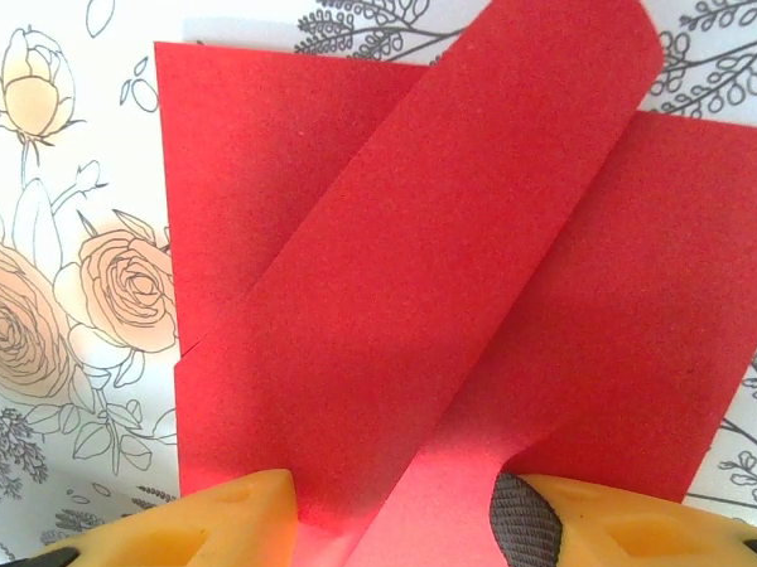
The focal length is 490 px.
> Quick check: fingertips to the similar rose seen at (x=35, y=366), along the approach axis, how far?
Around 0.029m to go.
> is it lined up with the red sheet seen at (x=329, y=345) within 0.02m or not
no
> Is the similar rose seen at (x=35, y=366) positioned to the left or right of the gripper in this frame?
Left.
